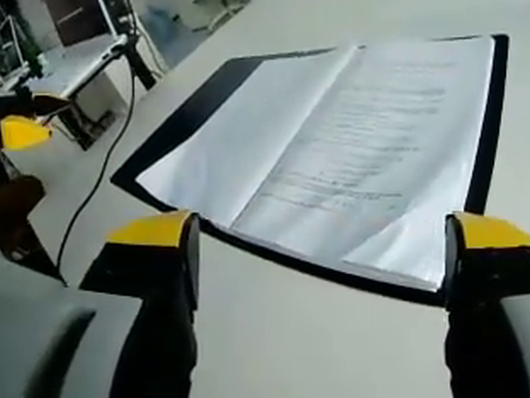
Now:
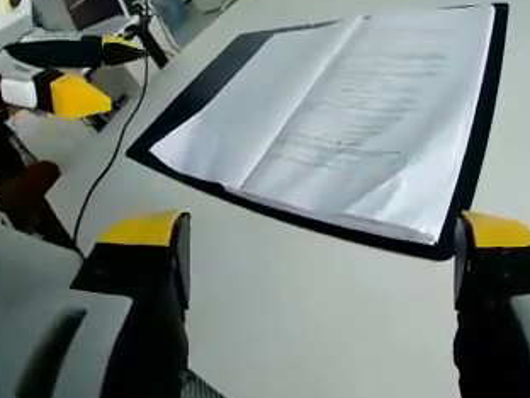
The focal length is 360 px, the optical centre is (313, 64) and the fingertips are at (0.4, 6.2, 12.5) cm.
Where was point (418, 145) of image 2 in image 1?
[419, 188]
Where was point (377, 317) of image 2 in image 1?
[378, 364]
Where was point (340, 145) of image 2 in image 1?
[336, 185]
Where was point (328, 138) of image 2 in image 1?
[324, 177]
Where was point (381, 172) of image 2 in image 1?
[381, 216]
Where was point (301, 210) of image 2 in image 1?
[297, 253]
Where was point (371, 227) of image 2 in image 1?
[371, 273]
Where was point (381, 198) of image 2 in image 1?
[381, 243]
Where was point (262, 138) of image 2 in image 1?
[253, 174]
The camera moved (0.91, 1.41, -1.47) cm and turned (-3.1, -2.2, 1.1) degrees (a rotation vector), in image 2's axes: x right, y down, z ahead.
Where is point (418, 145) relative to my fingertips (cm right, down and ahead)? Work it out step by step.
Same point in image 1: (419, 188)
Lens distortion: too large to triangulate
Depth: about 26.4 cm
Right of the camera: about 8.1 cm
Down from the camera: about 6.3 cm
Offset = (right, down, depth) - fingertips = (8.1, 6.3, 26.4) - (0.4, 6.2, 12.5) = (7.7, 0.1, 13.9) cm
Would closing now pinch that exact spot? no
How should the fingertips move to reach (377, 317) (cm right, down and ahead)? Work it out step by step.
Same point in image 1: (378, 364)
Lens distortion: too large to triangulate
Depth: about 17.8 cm
Right of the camera: about 3.9 cm
Down from the camera: about 15.5 cm
Offset = (right, down, depth) - fingertips = (3.9, 15.5, 17.8) - (0.4, 6.2, 12.5) = (3.5, 9.3, 5.3) cm
Would closing now pinch that exact spot? no
